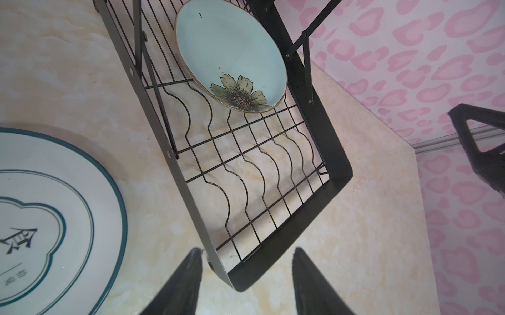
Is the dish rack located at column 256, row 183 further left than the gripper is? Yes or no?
No.

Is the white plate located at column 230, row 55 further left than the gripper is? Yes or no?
Yes.

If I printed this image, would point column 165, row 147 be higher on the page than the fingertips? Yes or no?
Yes.

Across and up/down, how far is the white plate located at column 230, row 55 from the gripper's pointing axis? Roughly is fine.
Left: 2 centimetres, up: 10 centimetres.

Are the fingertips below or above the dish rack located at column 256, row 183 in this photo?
Below.

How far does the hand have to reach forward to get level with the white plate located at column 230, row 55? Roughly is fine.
~28 centimetres.

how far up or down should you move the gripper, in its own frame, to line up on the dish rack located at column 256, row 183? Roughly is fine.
Down: 8 centimetres.

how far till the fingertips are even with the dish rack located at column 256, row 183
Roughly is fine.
~18 centimetres.

